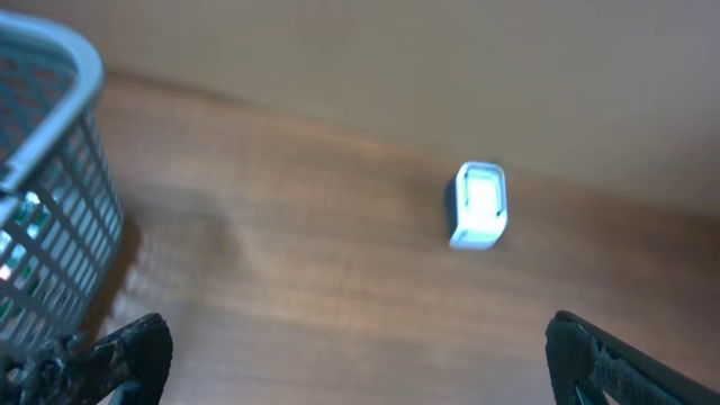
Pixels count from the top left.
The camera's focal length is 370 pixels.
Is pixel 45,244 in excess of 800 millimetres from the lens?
no
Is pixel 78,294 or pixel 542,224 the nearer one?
pixel 78,294
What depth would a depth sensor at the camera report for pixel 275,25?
575 millimetres
